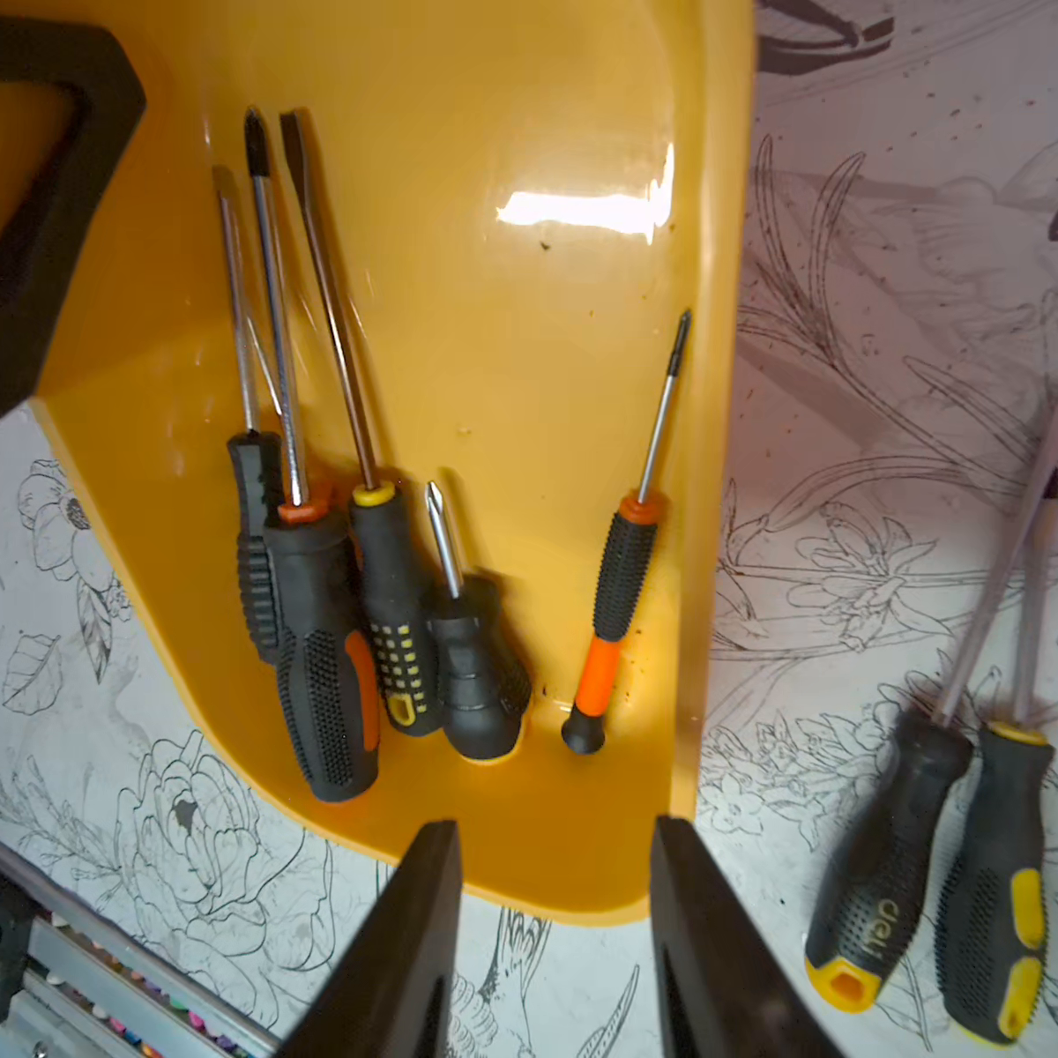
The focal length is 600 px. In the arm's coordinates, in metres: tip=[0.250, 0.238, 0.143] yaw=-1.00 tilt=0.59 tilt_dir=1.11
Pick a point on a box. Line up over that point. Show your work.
Box: at (547, 120)
Going straight down, the gripper lands at: (663, 693)
Offset right in the image ≈ -0.017 m
Offset up in the image ≈ 0.140 m
Image right, in the arm's axes = (cos(yaw), sin(yaw)) = (cos(-1.00), sin(-1.00)) = (0.540, -0.841)
Image up, in the arm's axes = (-sin(yaw), cos(yaw)) = (0.841, 0.540)
Move = offset right · image right + offset up · image up = -0.017 · (0.540, -0.841) + 0.140 · (0.841, 0.540) = (0.109, 0.090) m
Target = tip + move = (0.250, 0.238) + (0.109, 0.090) = (0.359, 0.328) m
Length of the move = √(0.109² + 0.090²) = 0.141 m
Lined up before the move (within 0.02 m)? 0.141 ≥ 0.02, so no
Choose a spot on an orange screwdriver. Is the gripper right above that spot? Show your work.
Orange screwdriver: at (614, 587)
Going straight down, the gripper lands at: (663, 693)
Offset right in the image ≈ -0.011 m
Offset up in the image ≈ 0.035 m
Image right, in the arm's axes = (cos(yaw), sin(yaw)) = (cos(-1.00), sin(-1.00)) = (0.540, -0.841)
Image up, in the arm's axes = (-sin(yaw), cos(yaw)) = (0.841, 0.540)
Move = offset right · image right + offset up · image up = -0.011 · (0.540, -0.841) + 0.035 · (0.841, 0.540) = (0.023, 0.028) m
Target = tip + move = (0.250, 0.238) + (0.023, 0.028) = (0.273, 0.266) m
Length of the move = √(0.023² + 0.028²) = 0.036 m
Lined up (within 0.02 m)? 0.036 ≥ 0.02, so no
